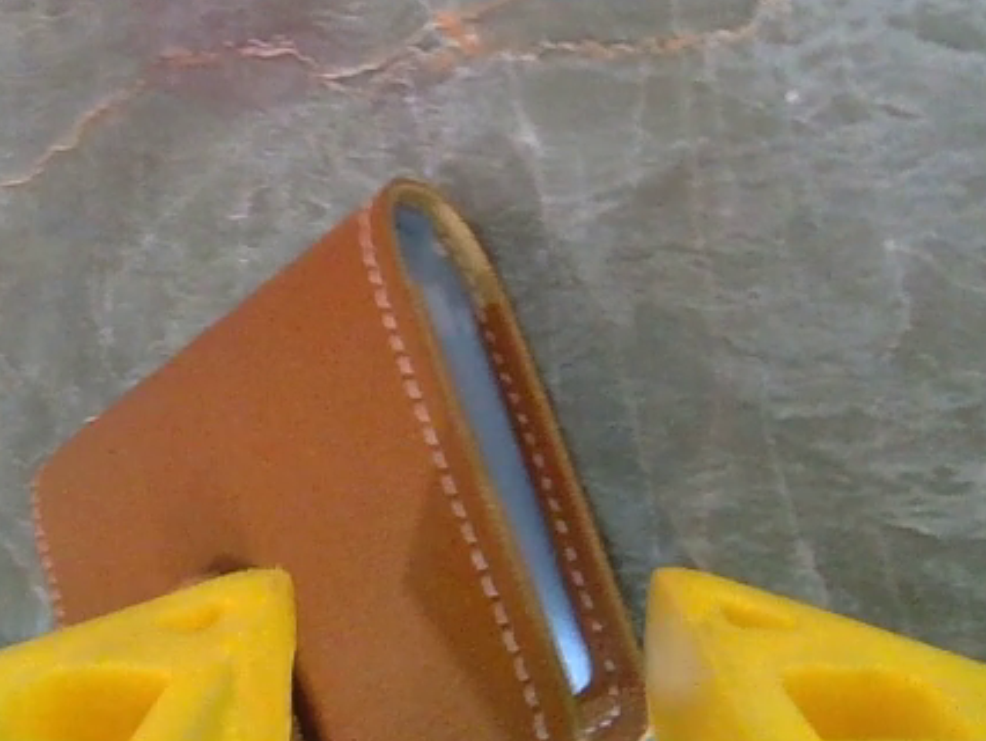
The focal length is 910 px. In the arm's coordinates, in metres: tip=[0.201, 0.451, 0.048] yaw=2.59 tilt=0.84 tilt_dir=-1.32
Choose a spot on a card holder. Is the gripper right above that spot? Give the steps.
Card holder: at (355, 436)
Spot straight below the gripper: (517, 597)
Offset right in the picture ≈ -0.024 m
Offset up in the picture ≈ 0.017 m
Picture right, in the arm's axes = (cos(yaw), sin(yaw)) = (cos(2.59), sin(2.59)) = (-0.852, 0.524)
Picture up, in the arm's axes = (-sin(yaw), cos(yaw)) = (-0.524, -0.852)
Move = offset right × picture right + offset up × picture up = -0.024 × (-0.852, 0.524) + 0.017 × (-0.524, -0.852) = (0.012, -0.027) m
Goal = tip + move = (0.201, 0.451) + (0.012, -0.027) = (0.213, 0.424) m
Length of the move = √(0.012² + (-0.027)²) = 0.030 m
Lined up (within 0.02 m)? 0.030 ≥ 0.02, so no
